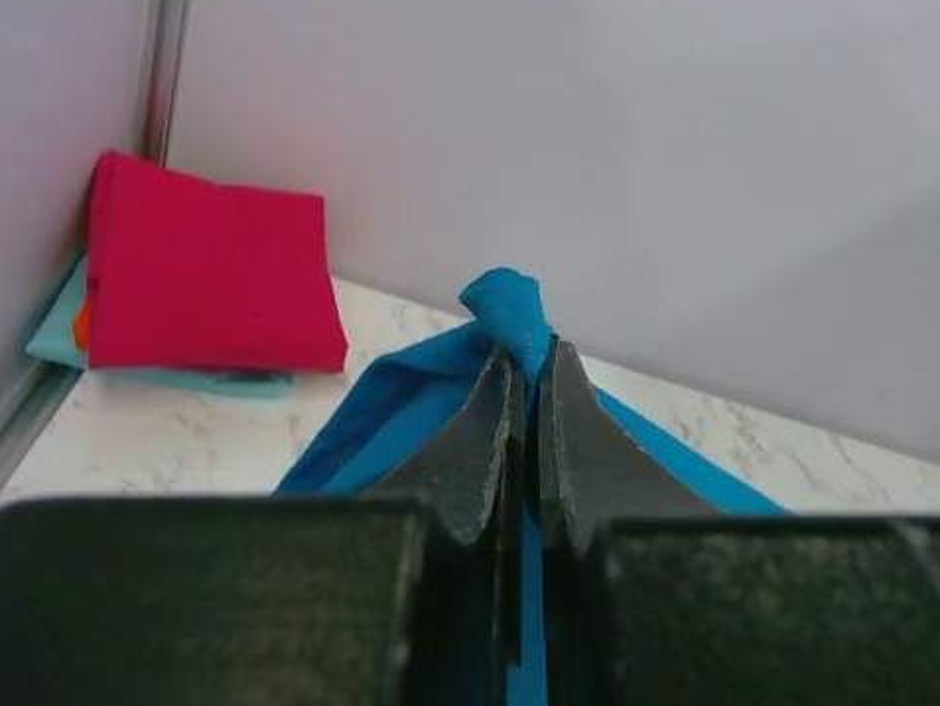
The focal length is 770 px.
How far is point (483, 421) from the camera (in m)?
0.10
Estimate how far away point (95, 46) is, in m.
0.65
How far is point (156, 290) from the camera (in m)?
0.69
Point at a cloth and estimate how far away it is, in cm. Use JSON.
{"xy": [209, 277], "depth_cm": 73.3}
